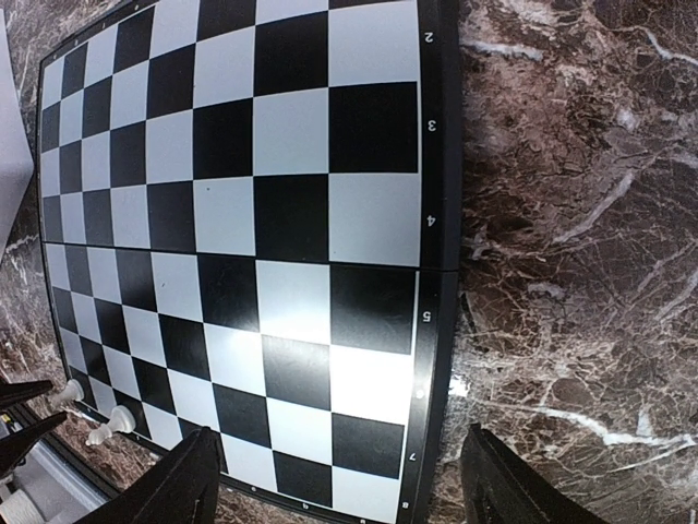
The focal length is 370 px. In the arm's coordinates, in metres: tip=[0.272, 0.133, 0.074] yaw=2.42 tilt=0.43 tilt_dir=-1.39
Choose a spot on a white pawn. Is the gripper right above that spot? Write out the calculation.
White pawn: at (122, 420)
Where the gripper would land: (383, 377)
Error right in the picture ~ -0.165 m
Error up in the picture ~ -0.068 m
Picture right, in the arm's axes = (cos(yaw), sin(yaw)) = (cos(2.42), sin(2.42)) = (-0.751, 0.661)
Picture up, in the arm's axes = (-sin(yaw), cos(yaw)) = (-0.661, -0.751)
Move = error right * picture right + error up * picture up = -0.165 * (-0.751, 0.661) + (-0.068) * (-0.661, -0.751) = (0.169, -0.058) m
New position = tip + move = (0.272, 0.133) + (0.169, -0.058) = (0.441, 0.075) m
Length of the move = sqrt(0.169**2 + (-0.058)**2) = 0.179 m
Lined up (within 0.02 m)? 0.179 >= 0.02, so no
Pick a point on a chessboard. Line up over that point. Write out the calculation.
Chessboard: at (251, 158)
Where the gripper would land: (383, 377)
Error right in the picture ~ -0.053 m
Error up in the picture ~ 0.083 m
Picture right, in the arm's axes = (cos(yaw), sin(yaw)) = (cos(2.42), sin(2.42)) = (-0.751, 0.661)
Picture up, in the arm's axes = (-sin(yaw), cos(yaw)) = (-0.661, -0.751)
Move = error right * picture right + error up * picture up = -0.053 * (-0.751, 0.661) + 0.083 * (-0.661, -0.751) = (-0.015, -0.097) m
New position = tip + move = (0.272, 0.133) + (-0.015, -0.097) = (0.257, 0.036) m
Length of the move = sqrt((-0.015)**2 + (-0.097)**2) = 0.098 m
Lined up to begin with (within 0.02 m)? 0.098 >= 0.02, so no
